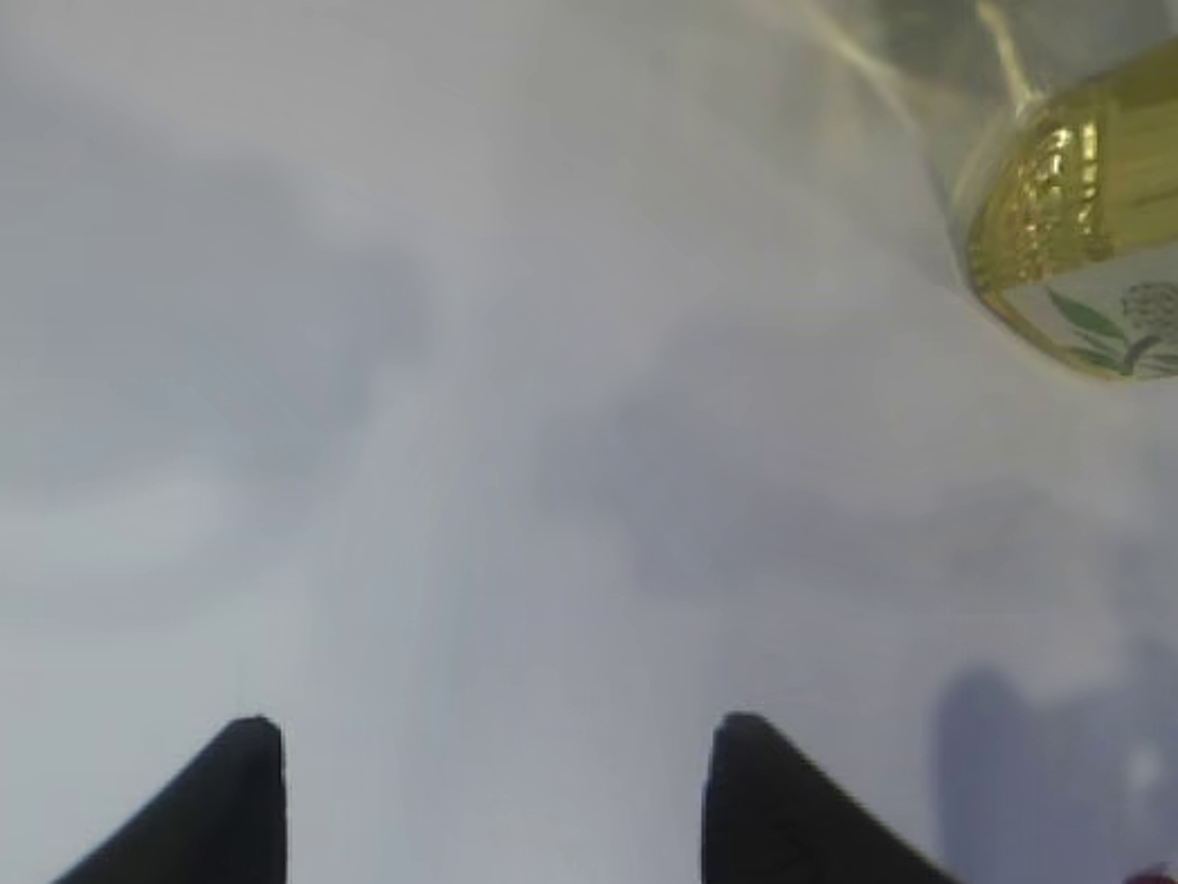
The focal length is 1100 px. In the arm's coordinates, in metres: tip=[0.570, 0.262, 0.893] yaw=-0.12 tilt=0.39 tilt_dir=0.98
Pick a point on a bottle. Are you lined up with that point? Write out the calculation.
Bottle: at (1082, 210)
Spot straight below the gripper: (387, 635)
Gap right in the image ≈ 0.136 m
Gap up in the image ≈ 0.089 m
Image right, in the arm's axes = (cos(yaw), sin(yaw)) = (cos(-0.12), sin(-0.12)) = (0.993, -0.120)
Image up, in the arm's axes = (-sin(yaw), cos(yaw)) = (0.120, 0.993)
Move = gap right * image right + gap up * image up = 0.136 * (0.993, -0.120) + 0.089 * (0.120, 0.993) = (0.146, 0.072) m
New position = tip + move = (0.570, 0.262) + (0.146, 0.072) = (0.716, 0.334) m
Length of the move = sqrt(0.146^2 + 0.072^2) = 0.163 m
Lined up (within 0.02 m)? 0.163 >= 0.02, so no
